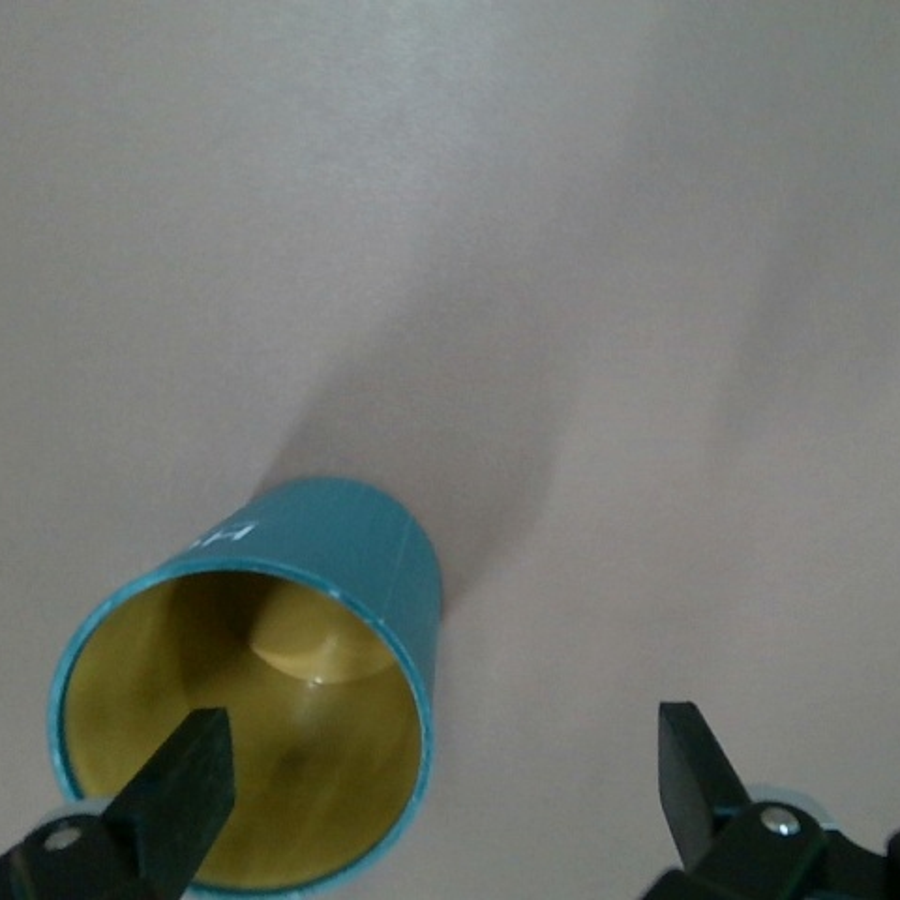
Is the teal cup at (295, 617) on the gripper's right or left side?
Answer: Left.
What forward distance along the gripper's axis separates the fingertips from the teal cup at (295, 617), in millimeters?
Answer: Approx. 81 mm.
